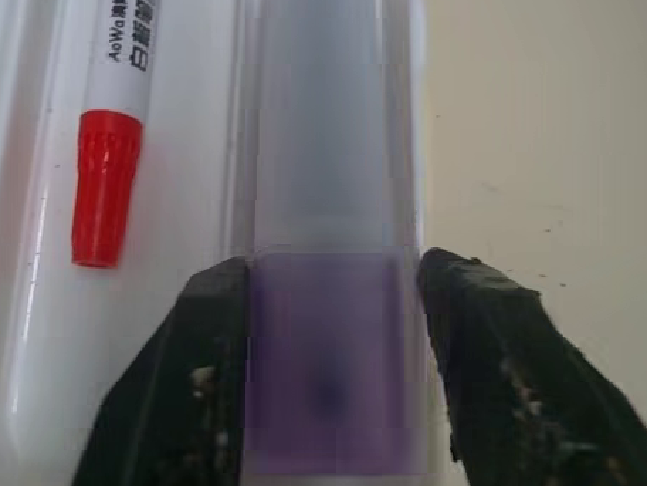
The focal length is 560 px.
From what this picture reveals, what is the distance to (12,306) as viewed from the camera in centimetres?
11.5

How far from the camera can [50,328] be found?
11.6 cm

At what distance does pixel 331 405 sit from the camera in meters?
0.097

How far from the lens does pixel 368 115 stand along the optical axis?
116mm

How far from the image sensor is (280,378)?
9.7 centimetres

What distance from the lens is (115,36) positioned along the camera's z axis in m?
0.121

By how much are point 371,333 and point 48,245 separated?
0.238ft

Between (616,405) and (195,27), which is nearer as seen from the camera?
(616,405)

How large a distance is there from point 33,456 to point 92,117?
0.071 meters

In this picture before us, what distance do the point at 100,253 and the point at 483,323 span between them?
77 millimetres

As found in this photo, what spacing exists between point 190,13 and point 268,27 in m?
0.022

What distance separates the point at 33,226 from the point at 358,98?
3.00 inches

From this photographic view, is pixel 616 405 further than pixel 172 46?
No

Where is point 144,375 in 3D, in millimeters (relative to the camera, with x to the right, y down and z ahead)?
(-22, 16, 68)

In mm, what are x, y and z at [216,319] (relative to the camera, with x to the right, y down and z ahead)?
(-15, 11, 78)

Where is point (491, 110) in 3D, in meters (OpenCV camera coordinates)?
(0.042, -0.033, 0.141)

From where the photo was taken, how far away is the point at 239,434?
0.256 feet

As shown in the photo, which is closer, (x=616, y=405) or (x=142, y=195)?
(x=616, y=405)

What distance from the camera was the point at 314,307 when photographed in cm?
10.2

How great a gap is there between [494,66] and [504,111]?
0.041ft

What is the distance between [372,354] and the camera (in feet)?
0.330
